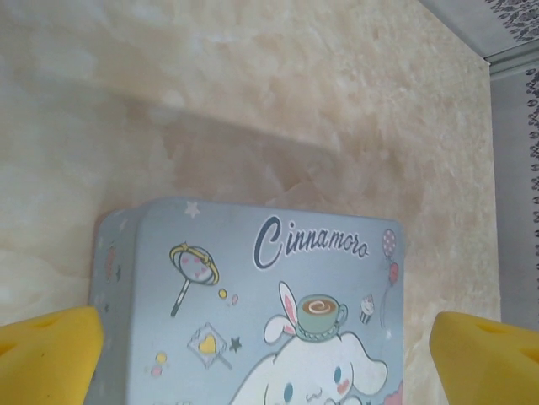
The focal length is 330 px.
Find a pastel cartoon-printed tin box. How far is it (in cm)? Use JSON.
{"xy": [232, 304], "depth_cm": 13.1}
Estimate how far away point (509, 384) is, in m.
0.07
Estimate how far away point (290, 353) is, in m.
0.15
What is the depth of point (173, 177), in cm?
19.8
